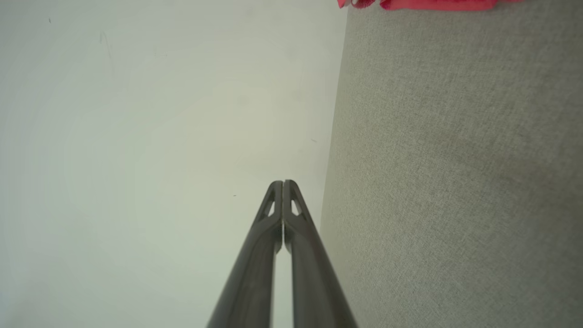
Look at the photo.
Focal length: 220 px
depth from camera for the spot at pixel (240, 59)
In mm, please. approx. 453mm
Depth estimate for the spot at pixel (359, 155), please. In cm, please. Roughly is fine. approx. 31cm
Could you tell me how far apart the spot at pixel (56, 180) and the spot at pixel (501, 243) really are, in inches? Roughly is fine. approx. 29in
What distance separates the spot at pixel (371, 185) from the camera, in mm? approx. 273mm
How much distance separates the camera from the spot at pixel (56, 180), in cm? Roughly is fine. approx. 48cm
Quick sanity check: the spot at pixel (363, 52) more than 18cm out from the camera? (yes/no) yes
